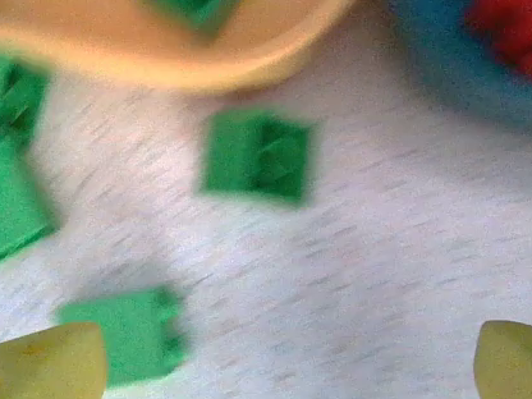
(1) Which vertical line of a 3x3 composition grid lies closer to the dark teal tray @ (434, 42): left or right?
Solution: Right.
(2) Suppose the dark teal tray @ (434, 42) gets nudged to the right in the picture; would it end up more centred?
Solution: No.
